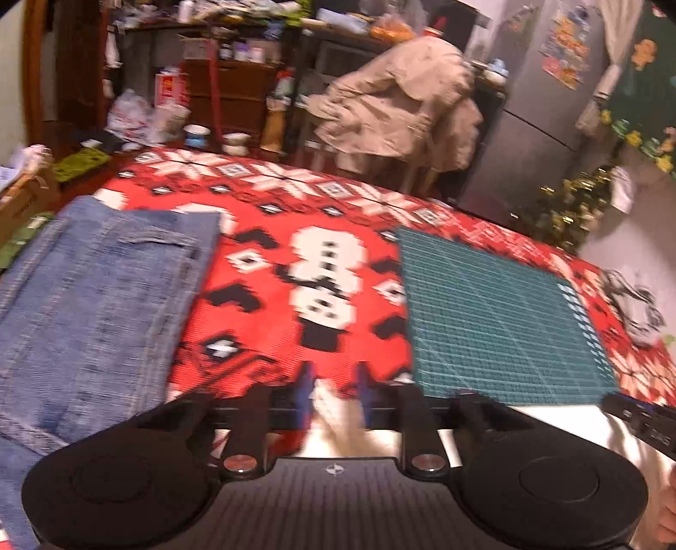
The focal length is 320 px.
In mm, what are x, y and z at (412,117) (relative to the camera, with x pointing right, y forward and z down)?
(224, 862, -475)

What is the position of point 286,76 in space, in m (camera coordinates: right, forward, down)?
(-0.261, 1.411, -1.035)

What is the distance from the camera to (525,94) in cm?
113.5

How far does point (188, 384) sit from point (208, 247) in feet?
0.36

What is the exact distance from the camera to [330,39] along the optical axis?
1186 mm

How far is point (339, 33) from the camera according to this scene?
112.0 centimetres

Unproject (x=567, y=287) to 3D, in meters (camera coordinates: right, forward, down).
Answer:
(0.341, 0.385, 0.012)

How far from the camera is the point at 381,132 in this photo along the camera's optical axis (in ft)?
2.95

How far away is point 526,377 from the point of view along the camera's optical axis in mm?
241

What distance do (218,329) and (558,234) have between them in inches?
62.83

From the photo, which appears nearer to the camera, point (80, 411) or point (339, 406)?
point (80, 411)

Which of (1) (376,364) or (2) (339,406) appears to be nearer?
(2) (339,406)

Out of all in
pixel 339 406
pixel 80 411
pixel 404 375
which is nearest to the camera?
pixel 80 411

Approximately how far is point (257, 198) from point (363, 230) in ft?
0.40

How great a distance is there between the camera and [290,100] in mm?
1380

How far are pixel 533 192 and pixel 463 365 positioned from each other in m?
1.64

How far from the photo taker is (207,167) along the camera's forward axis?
0.37m

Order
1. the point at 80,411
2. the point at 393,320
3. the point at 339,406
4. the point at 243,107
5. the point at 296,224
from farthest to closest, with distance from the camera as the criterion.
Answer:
the point at 243,107 > the point at 296,224 > the point at 393,320 > the point at 339,406 > the point at 80,411

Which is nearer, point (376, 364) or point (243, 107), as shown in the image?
point (376, 364)

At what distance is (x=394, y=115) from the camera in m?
0.88

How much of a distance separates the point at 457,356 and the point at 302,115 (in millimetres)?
1482

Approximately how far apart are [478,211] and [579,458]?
175.5 centimetres

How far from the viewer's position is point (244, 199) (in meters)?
0.33
